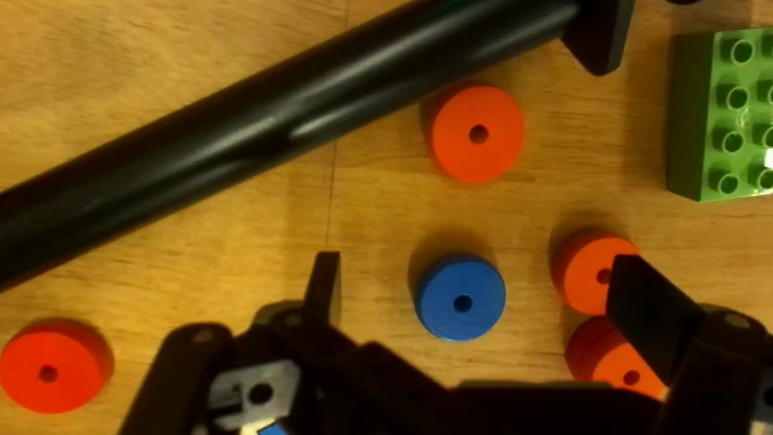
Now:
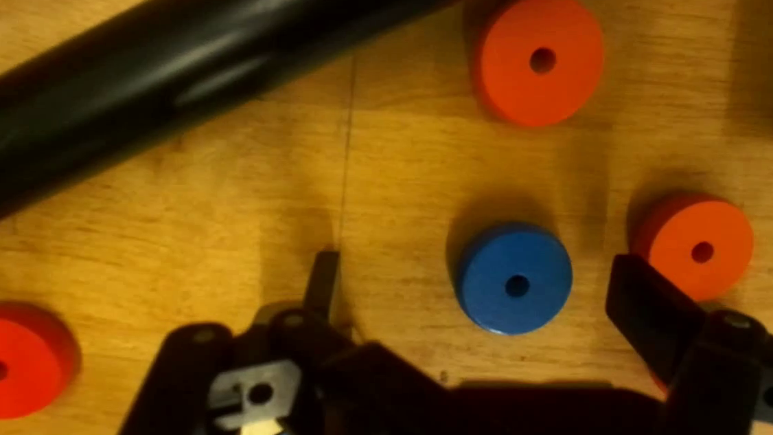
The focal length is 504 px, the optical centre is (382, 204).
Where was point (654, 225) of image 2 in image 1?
[568, 255]
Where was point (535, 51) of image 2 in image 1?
[473, 128]
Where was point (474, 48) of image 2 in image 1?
[427, 124]
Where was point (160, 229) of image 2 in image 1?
[182, 260]
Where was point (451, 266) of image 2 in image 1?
[411, 287]
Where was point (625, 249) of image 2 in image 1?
[549, 273]
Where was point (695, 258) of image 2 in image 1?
[599, 280]
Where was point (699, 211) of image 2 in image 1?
[603, 244]
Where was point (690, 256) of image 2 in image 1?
[595, 279]
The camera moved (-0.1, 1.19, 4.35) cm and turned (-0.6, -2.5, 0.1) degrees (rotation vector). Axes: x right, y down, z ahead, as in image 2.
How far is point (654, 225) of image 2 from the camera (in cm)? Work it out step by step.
Same point in image 1: (568, 255)
Lens distortion: small
Corrected for the turn = (568, 255) rotated by (0.6, 2.5, -0.1) degrees = (593, 250)
Disparity in x = 593 − 654 = -61 px
Pixels from centre = 593 − 382 = 211 px
Depth = (focal length × move right − pixels from centre × move ahead) / disparity = (504 × (-0.1) − 211 × 4.35) / (-61) = (-50.4 − 917.85) / (-61) = -968.25 / (-61) = 15.9 cm
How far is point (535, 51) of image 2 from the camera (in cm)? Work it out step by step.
Same point in image 1: (473, 128)
Lens distortion: small
Corrected for the turn = (473, 128) rotated by (0.6, 2.5, -0.1) degrees = (496, 122)
Disparity in y = 122 − 51 = 71 px
Pixels from centre = 122 − 204 = -82 px
Depth = (focal length × move down − pixels from centre × move ahead) / disparity = (504 × 1.19 − (-82) × 4.35) / 71 = (599.76 − (-356.7)) / 71 = 956.46 / 71 = 13.5 cm
